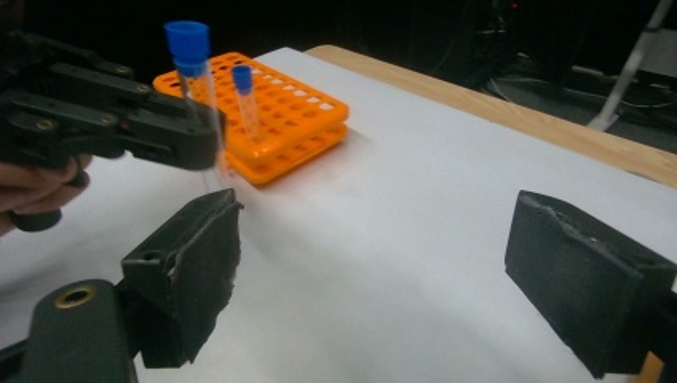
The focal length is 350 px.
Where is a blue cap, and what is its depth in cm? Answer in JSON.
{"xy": [187, 34], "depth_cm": 15.0}
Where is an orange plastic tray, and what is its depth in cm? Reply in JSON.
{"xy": [302, 115], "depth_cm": 34.9}
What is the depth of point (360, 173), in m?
0.351
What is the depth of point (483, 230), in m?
0.287
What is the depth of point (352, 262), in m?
0.271
